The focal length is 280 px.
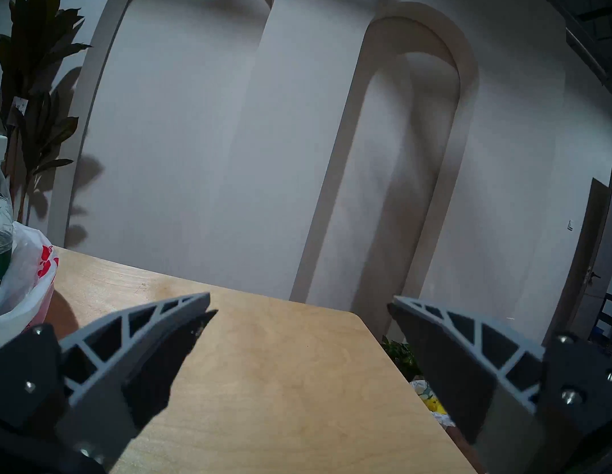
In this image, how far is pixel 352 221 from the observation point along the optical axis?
174.8 centimetres

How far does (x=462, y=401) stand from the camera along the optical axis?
71mm

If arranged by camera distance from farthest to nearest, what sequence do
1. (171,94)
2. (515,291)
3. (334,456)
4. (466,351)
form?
(515,291) > (171,94) > (334,456) > (466,351)

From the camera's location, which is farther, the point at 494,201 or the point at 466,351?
the point at 494,201

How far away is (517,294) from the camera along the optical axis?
1970mm

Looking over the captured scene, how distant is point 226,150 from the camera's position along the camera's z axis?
1.476 metres

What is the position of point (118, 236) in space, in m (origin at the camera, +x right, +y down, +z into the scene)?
(-1.042, 0.006, 1.446)

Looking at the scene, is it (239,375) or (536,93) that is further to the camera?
(536,93)

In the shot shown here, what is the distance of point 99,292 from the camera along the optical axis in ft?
1.138

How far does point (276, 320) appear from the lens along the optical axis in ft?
1.401

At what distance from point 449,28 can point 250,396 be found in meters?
2.122

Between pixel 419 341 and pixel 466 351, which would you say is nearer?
pixel 466 351

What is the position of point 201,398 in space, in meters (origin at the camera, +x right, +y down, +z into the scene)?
(-0.095, 0.150, 0.244)

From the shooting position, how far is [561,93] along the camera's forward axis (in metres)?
1.736

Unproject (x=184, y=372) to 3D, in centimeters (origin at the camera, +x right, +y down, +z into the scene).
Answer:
(-12.2, 13.8, 26.9)

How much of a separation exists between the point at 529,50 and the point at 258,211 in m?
2.223

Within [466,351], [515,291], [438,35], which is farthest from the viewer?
[515,291]

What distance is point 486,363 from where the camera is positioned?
6.4 centimetres

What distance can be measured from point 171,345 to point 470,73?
7.172 feet

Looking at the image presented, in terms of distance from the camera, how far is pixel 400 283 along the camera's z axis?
6.306 feet

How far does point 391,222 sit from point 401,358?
2.711ft

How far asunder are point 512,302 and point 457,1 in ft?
7.027

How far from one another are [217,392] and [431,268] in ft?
5.539
